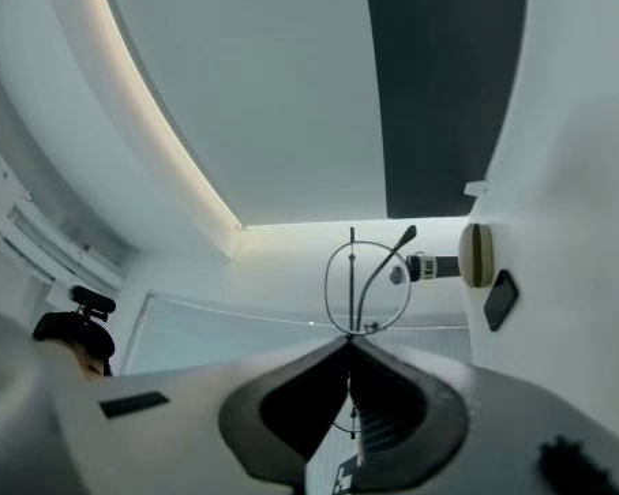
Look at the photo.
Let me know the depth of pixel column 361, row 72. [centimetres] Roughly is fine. 40cm.
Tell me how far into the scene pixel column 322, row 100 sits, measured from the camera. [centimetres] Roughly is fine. 49cm.
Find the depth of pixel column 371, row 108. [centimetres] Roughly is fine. 47cm.
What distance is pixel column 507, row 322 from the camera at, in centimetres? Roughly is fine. 31cm.
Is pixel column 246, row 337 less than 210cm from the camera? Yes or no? Yes.
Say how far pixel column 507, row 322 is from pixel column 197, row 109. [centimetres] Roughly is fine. 106cm.
